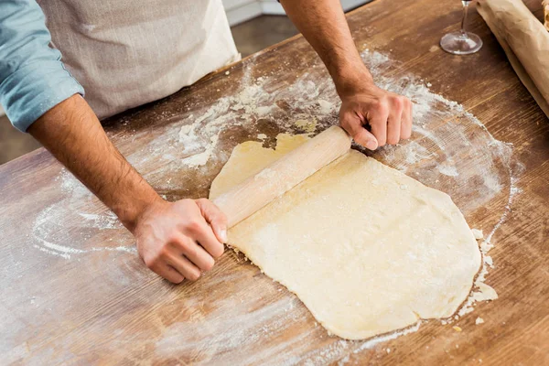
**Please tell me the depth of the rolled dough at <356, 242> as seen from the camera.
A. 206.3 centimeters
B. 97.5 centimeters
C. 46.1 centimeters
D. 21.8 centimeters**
B

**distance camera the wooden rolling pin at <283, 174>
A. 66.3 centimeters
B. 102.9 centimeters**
B

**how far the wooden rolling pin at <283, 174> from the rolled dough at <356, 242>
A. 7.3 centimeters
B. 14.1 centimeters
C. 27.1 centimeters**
B

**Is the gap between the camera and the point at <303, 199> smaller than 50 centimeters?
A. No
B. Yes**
A

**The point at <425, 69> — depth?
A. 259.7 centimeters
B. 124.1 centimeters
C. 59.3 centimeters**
B

